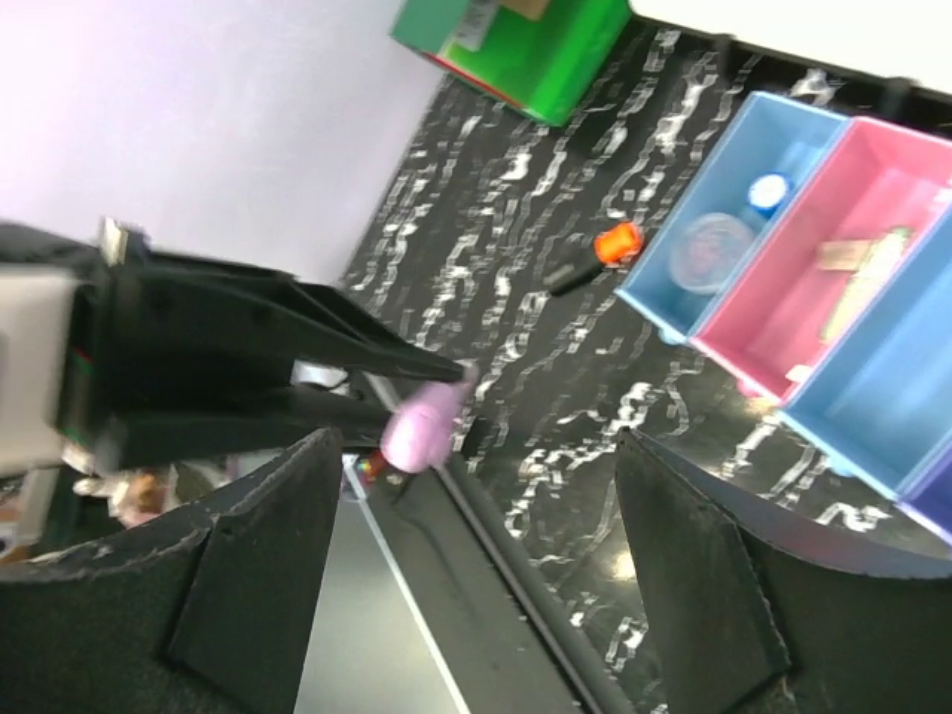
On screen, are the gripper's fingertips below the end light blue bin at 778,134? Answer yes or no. Yes.
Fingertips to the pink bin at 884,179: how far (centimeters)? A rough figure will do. 39 centimetres.
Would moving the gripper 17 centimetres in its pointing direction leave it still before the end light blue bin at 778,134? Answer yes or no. Yes.
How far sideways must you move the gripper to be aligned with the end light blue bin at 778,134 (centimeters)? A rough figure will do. Right: 22 centimetres.
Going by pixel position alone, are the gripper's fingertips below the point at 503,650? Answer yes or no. No.
